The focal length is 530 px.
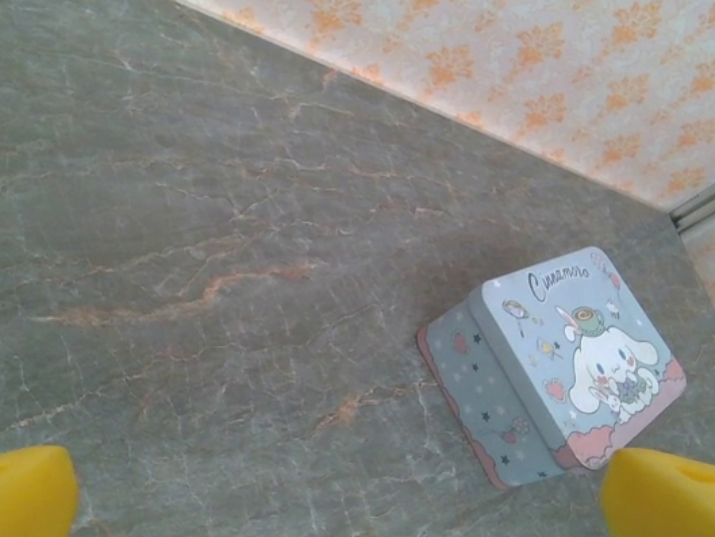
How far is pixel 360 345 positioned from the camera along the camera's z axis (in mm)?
366

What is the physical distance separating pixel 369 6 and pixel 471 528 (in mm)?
454

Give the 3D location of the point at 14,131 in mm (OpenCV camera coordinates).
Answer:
(-208, -83, 310)

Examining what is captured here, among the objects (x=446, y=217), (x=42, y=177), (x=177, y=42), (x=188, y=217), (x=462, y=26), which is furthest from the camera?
(x=462, y=26)

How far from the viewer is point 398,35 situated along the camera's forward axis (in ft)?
1.770

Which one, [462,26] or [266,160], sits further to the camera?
[462,26]

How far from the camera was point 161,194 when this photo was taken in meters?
0.343

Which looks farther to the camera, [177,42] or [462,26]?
[462,26]

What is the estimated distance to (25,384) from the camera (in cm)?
24.6

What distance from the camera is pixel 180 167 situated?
363 millimetres

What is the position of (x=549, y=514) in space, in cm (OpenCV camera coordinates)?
(13.5, 17.4, 37.7)

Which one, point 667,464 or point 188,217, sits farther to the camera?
point 188,217

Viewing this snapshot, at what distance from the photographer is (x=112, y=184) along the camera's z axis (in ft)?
1.074

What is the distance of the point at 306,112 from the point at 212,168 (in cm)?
12.5

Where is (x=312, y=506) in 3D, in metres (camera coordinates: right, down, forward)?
(-0.025, 0.132, 0.291)

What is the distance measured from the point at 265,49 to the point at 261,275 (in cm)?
24.3

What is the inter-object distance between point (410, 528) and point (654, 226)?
59.5 centimetres

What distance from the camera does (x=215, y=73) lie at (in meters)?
0.431

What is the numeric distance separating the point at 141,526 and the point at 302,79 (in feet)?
1.272

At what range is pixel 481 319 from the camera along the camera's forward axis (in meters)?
0.342

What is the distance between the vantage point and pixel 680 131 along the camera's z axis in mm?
699

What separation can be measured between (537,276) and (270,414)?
0.208 meters

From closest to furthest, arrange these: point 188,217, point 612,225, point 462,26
point 188,217
point 462,26
point 612,225
